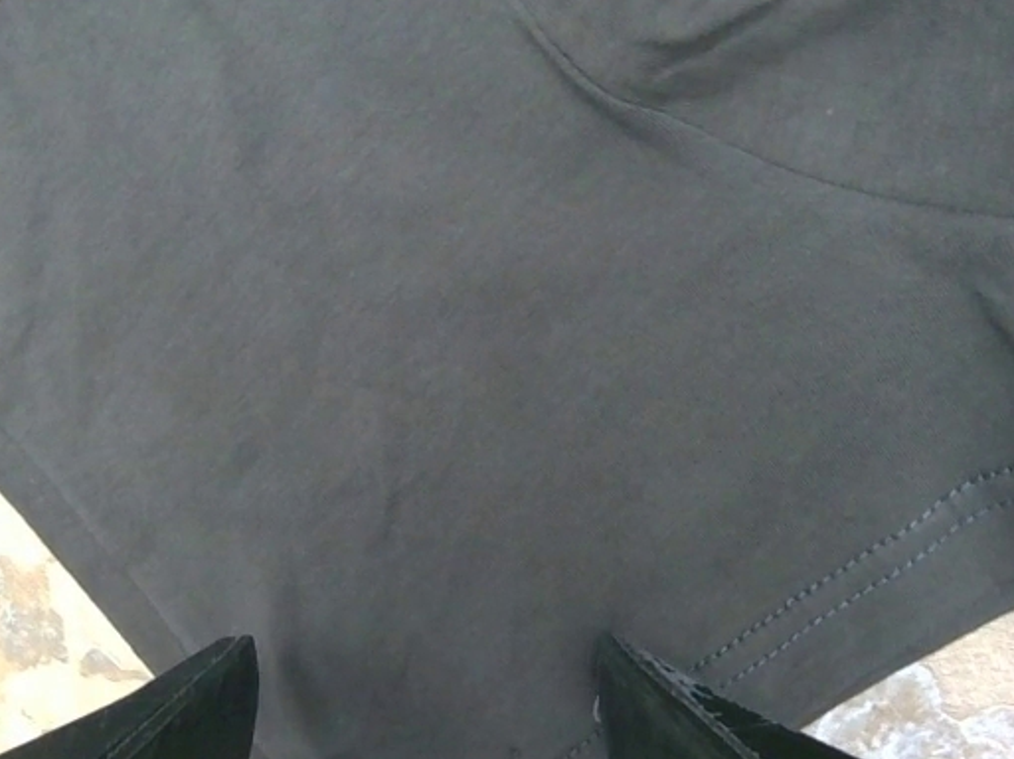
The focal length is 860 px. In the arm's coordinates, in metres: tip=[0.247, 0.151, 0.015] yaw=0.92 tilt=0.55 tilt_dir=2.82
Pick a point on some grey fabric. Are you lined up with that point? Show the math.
Grey fabric: at (499, 305)
Spot straight below the gripper: (434, 623)
Gap right in the picture ≈ 0.011 m
Gap up in the picture ≈ 0.057 m
Picture right, in the arm's axes = (cos(yaw), sin(yaw)) = (cos(0.92), sin(0.92)) = (0.606, 0.796)
Picture up, in the arm's axes = (-sin(yaw), cos(yaw)) = (-0.796, 0.606)
Move = gap right × picture right + gap up × picture up = 0.011 × (0.606, 0.796) + 0.057 × (-0.796, 0.606) = (-0.039, 0.043) m
New position = tip + move = (0.247, 0.151) + (-0.039, 0.043) = (0.208, 0.194) m
Distance to move = √((-0.039)² + 0.043²) = 0.058 m
Lined up (within 0.02 m)? 0.058 ≥ 0.02, so no
